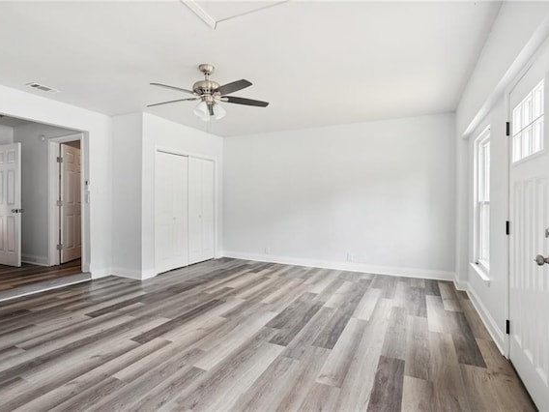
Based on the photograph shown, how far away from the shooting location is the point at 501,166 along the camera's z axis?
2.44 meters

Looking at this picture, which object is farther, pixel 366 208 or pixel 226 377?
pixel 366 208

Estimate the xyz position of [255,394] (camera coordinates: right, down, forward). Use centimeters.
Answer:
(-12, 120, 187)

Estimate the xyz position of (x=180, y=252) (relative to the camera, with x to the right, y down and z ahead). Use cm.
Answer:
(-175, 87, 542)

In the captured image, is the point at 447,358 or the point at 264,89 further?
the point at 264,89

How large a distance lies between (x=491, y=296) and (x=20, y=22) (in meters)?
4.67

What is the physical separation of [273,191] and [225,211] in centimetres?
122

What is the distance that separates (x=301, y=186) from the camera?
5646 millimetres

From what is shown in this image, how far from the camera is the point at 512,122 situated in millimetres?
2202

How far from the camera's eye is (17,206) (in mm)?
4975

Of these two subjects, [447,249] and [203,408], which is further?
[447,249]

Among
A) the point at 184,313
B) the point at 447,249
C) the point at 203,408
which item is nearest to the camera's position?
the point at 203,408

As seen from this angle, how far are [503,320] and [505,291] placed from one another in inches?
11.0

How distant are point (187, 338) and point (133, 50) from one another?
268 cm

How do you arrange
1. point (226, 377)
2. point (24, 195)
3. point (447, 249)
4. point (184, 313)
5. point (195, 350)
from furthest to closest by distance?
point (24, 195)
point (447, 249)
point (184, 313)
point (195, 350)
point (226, 377)

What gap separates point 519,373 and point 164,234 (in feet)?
15.7

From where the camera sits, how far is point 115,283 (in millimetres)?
4319

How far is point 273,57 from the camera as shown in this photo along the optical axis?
284cm

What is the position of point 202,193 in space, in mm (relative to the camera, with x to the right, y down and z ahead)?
(-1473, -248, 5955)

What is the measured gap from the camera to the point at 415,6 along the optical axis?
209 centimetres

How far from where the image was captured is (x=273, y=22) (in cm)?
228

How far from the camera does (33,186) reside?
5568 mm

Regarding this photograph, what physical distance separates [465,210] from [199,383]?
3983 millimetres
